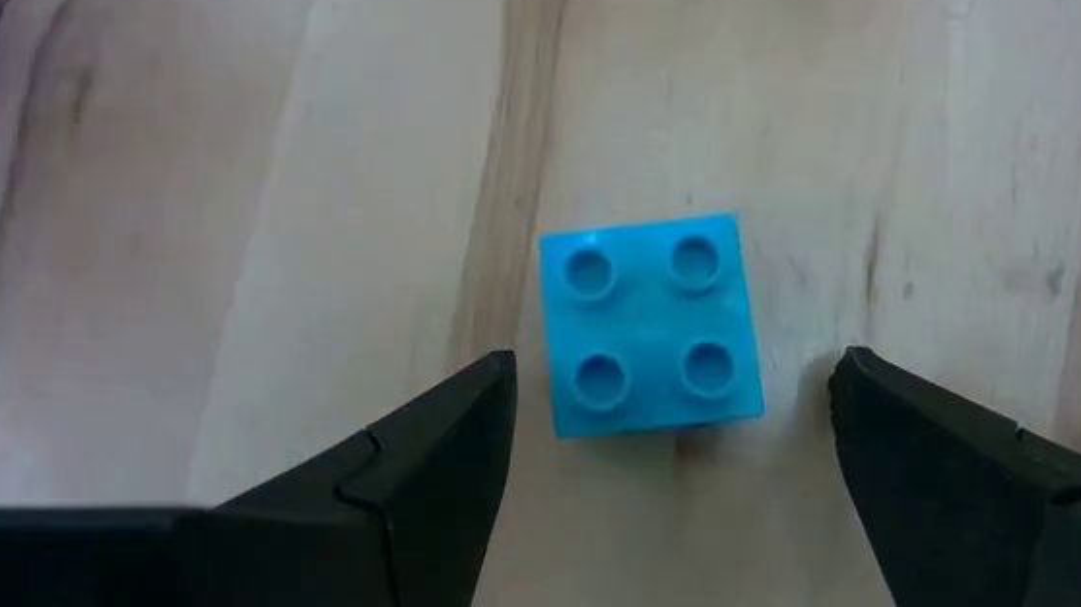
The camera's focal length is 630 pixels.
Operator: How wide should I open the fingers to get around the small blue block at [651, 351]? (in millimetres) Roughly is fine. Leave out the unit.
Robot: 31
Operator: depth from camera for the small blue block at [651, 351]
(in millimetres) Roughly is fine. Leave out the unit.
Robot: 94
